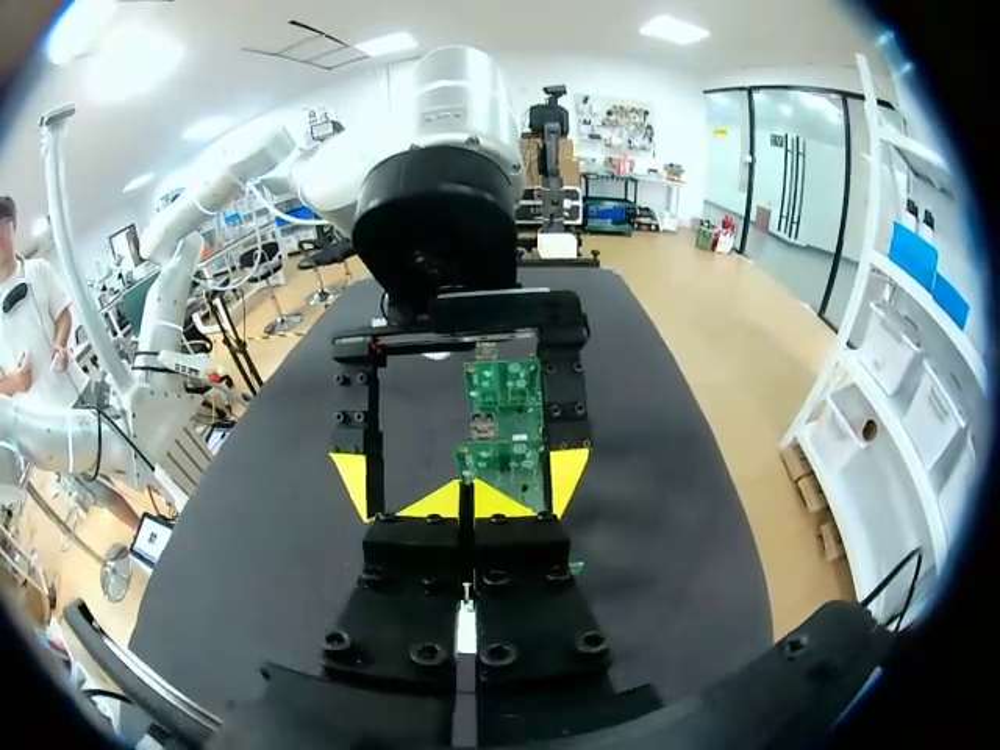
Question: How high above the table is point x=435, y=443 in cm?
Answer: 0 cm

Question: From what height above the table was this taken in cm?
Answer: 29 cm

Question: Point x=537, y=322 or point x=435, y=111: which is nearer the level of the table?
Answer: point x=537, y=322

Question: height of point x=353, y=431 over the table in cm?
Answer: 18 cm

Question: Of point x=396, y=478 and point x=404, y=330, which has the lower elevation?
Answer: point x=396, y=478

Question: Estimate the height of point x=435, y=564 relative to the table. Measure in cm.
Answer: 21 cm

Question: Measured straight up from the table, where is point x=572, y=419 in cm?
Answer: 18 cm

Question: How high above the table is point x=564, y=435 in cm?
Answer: 18 cm

